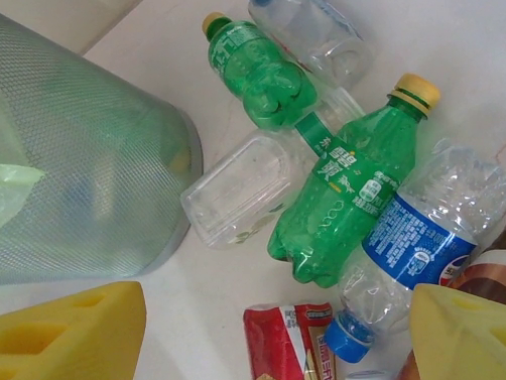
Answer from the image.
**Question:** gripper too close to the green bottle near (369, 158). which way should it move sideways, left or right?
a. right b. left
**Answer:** b

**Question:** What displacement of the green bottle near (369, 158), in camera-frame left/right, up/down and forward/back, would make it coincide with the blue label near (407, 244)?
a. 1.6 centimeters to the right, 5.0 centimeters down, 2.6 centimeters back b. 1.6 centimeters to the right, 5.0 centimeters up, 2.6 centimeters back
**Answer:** a

